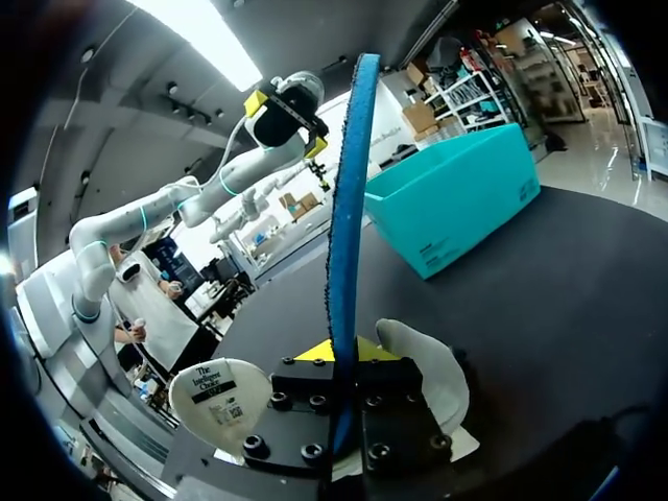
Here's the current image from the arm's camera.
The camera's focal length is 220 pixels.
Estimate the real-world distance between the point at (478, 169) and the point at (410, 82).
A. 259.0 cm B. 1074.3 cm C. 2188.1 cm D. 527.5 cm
D
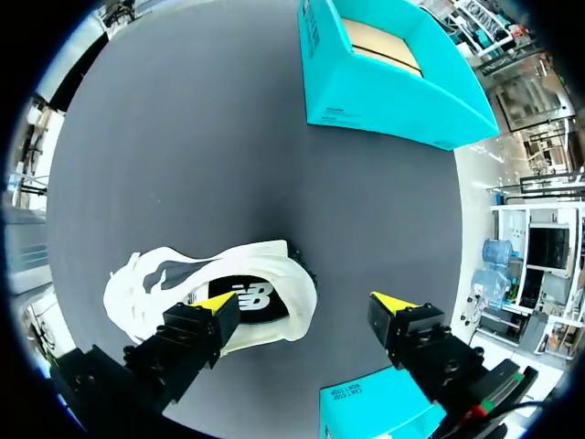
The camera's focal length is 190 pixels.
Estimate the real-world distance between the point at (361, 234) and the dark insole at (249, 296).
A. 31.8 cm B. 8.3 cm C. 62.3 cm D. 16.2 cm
D
